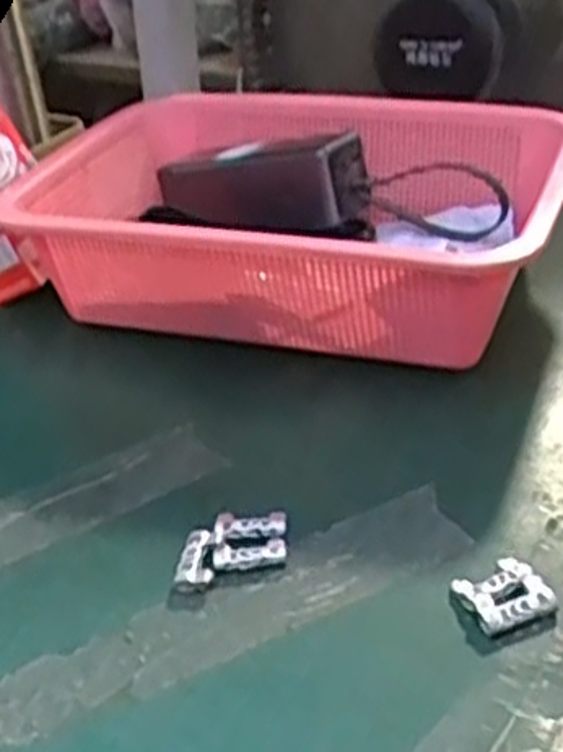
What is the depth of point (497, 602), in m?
0.393
